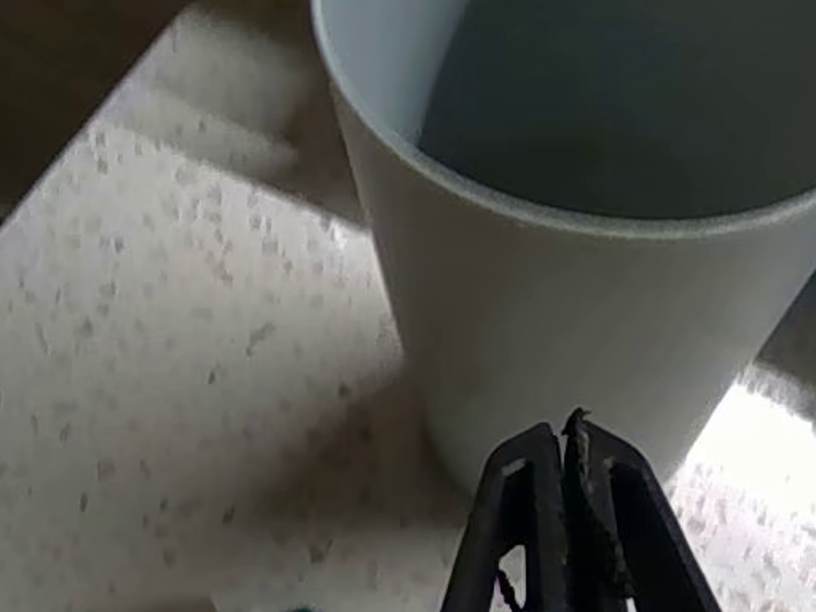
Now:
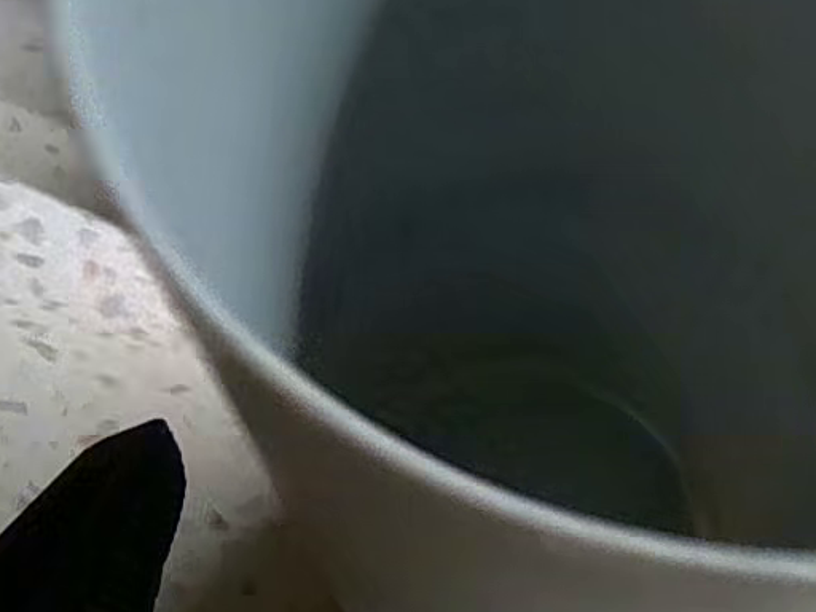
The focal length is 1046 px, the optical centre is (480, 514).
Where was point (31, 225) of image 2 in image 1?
[214, 194]
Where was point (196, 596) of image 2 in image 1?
[329, 439]
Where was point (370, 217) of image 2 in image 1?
[451, 159]
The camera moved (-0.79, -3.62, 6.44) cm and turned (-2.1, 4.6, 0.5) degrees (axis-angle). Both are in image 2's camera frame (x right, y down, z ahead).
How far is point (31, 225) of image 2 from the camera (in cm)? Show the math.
Same point in image 1: (214, 194)
Lens distortion: small
Without the rotation = (214, 194) rotated by (2.1, -4.6, -0.5) degrees = (116, 146)
Shift in x = 116 − 31 = 85 px
Pixels from centre = 116 − 480 = -364 px
Depth = (focal length × move right − pixels from centre × move ahead) ÷ shift = (1046 × (-0.79) − (-364) × 6.44) ÷ 85 = (-826.34 − (-2344.16)) ÷ 85 = 1517.82 ÷ 85 = 17.9 cm
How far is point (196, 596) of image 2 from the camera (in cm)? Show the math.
Same point in image 1: (329, 439)
Lens distortion: small
Without the rotation = (329, 439) rotated by (2.1, -4.6, -0.5) degrees = (241, 401)
Shift in y = 401 − 596 = -195 px
Pixels from centre = 401 − 514 = -113 px
Depth = (focal length × move down − pixels from centre × move ahead) ÷ shift = (1046 × (-3.62) − (-113) × 6.44) ÷ (-195) = (-3786.52 − (-727.72)) ÷ (-195) = -3058.8 ÷ (-195) = 15.7 cm
